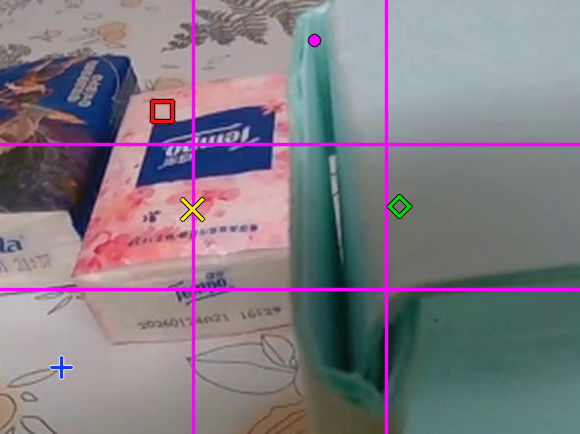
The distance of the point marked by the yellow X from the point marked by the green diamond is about 0.131 m.
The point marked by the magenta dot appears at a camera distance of 0.069 m.
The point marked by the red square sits 0.213 m from the camera.
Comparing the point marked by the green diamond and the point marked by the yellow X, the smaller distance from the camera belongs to the point marked by the green diamond.
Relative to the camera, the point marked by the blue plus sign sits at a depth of 0.188 m.
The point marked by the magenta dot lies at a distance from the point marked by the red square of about 0.149 m.
